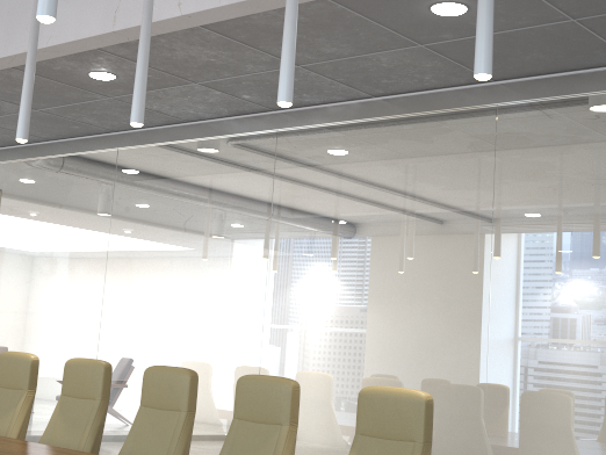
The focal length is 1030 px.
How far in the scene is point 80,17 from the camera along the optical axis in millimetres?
6760

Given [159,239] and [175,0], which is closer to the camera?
[175,0]

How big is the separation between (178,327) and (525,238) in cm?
329

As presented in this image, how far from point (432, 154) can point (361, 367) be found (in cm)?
162

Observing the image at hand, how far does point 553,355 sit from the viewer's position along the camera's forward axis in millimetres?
6670

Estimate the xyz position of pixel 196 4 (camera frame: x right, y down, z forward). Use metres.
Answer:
(-0.63, -1.33, 6.05)

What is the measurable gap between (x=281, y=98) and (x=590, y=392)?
3.09 metres

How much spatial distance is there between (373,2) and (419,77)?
1.50 meters

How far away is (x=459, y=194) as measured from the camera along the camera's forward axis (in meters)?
7.27

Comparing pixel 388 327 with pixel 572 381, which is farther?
pixel 388 327

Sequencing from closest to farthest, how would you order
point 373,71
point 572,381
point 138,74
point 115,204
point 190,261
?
point 138,74
point 572,381
point 373,71
point 190,261
point 115,204

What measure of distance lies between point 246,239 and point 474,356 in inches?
90.6

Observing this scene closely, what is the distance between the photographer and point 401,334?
7406mm

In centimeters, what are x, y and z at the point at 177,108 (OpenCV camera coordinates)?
(-106, -100, 857)

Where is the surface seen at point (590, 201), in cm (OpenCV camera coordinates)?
(182, -17, 665)

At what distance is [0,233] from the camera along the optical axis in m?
10.7

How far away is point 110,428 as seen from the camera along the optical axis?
9.19 metres

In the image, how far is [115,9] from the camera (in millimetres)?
6535

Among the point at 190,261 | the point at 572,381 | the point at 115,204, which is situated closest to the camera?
the point at 572,381

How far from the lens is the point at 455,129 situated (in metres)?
7.36

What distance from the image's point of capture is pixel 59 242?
33.0 feet

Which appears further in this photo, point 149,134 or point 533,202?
point 149,134

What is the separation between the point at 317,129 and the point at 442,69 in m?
1.50
